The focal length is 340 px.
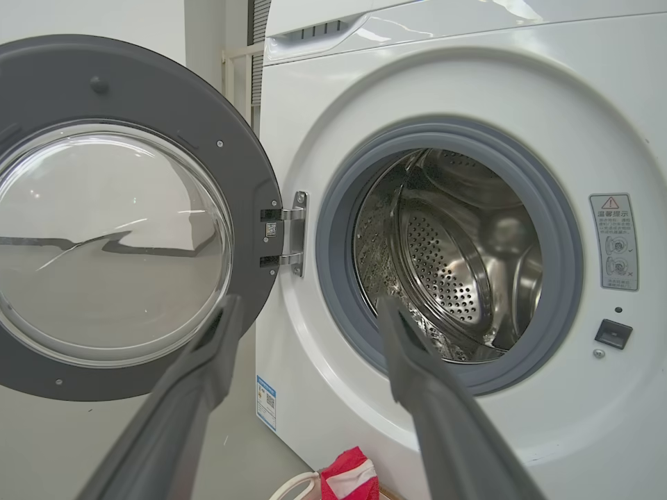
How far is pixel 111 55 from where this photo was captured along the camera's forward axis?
36.2 centimetres

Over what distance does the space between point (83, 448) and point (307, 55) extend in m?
0.838

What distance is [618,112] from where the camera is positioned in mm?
285

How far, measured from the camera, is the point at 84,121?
14.27 inches

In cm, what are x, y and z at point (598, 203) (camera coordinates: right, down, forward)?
(22.5, -3.9, 31.3)

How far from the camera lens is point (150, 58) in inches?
15.12

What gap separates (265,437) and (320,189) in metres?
0.551

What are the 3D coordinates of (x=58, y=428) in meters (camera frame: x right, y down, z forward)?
(-0.606, 0.392, 0.653)

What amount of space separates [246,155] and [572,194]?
1.224ft

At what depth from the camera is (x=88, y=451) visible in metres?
0.610

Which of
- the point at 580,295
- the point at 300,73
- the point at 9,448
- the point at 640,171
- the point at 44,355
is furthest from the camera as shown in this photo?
the point at 9,448

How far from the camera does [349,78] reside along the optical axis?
0.447m

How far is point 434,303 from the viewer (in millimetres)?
832

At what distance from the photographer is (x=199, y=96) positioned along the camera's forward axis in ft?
1.384

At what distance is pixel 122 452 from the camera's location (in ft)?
0.174

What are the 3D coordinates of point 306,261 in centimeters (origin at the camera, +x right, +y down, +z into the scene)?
(-4.7, 1.9, 56.9)

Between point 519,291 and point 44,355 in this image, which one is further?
point 519,291

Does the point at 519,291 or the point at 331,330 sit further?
the point at 519,291

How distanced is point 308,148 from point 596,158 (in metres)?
0.342

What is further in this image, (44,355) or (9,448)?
(9,448)

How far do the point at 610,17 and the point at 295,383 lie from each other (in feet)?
1.983

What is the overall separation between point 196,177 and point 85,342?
259 mm

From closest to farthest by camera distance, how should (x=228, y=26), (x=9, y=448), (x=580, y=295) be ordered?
1. (x=580, y=295)
2. (x=9, y=448)
3. (x=228, y=26)
